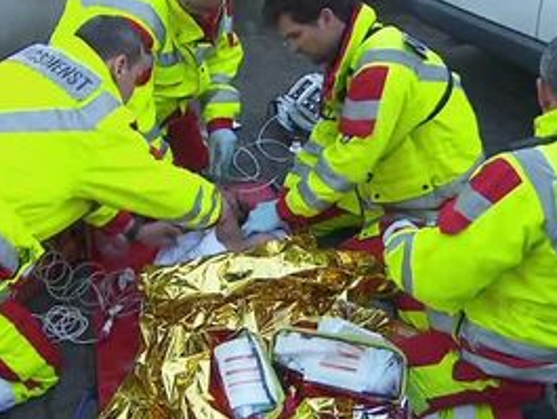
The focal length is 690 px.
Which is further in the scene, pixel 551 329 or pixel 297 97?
pixel 297 97

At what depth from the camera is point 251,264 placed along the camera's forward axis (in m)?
2.56

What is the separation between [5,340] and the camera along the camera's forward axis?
2191 millimetres

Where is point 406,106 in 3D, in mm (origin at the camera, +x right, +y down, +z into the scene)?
(467, -384, 2626)

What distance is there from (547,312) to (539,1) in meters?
2.16

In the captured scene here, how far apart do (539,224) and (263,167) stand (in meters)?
2.17

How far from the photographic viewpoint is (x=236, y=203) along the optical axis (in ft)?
10.1

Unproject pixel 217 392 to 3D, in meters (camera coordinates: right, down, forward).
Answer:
(-0.19, 0.55, 2.11)

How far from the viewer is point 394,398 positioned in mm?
2140

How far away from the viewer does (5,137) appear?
1.90 meters

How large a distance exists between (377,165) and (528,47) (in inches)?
55.2

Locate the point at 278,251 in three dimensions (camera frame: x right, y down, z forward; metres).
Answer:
(-0.01, 0.16, 2.65)

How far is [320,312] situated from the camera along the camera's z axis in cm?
253

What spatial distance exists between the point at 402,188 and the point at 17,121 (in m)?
1.61

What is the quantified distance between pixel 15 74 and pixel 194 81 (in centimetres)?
136

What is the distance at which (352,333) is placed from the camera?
2255 millimetres

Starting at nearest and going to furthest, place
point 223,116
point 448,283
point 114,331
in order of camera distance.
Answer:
point 448,283
point 114,331
point 223,116

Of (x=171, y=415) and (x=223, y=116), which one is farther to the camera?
(x=223, y=116)

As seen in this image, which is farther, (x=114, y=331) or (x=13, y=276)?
(x=114, y=331)

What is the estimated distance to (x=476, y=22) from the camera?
13.2 feet

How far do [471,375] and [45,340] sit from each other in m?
1.41

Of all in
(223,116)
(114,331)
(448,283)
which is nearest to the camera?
(448,283)

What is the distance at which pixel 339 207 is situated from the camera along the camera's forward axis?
327 cm
